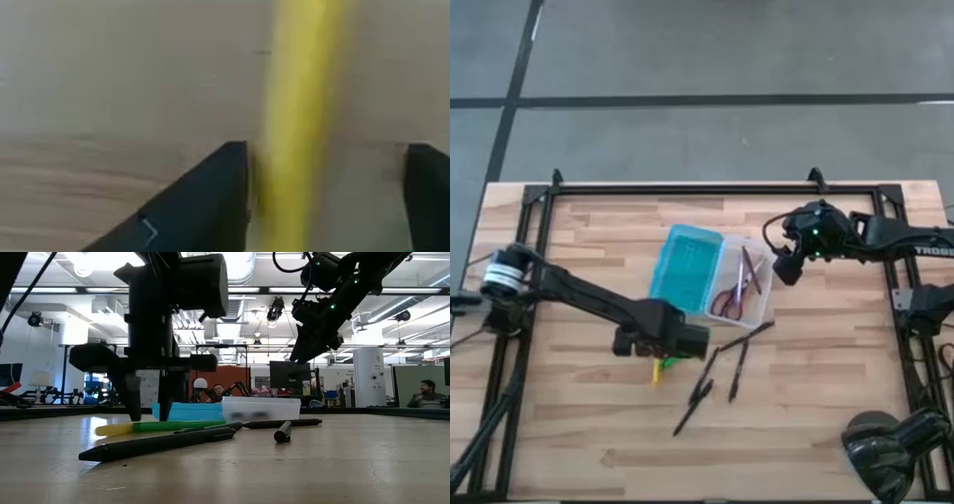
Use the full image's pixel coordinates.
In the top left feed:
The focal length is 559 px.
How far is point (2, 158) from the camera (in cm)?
11.2
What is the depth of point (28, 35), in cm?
10.6
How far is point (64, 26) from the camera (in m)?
0.105
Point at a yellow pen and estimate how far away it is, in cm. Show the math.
Location: (298, 83)
Opposite edges: (256, 145), (323, 154)
Apparent size = sqrt((323 - 256)^2 + (154 - 145)^2) = 68 px
Actual size: about 1.3 cm
Depth = focal length * actual size / apparent size = 559 * 1.3 / 68 = 10.7 cm
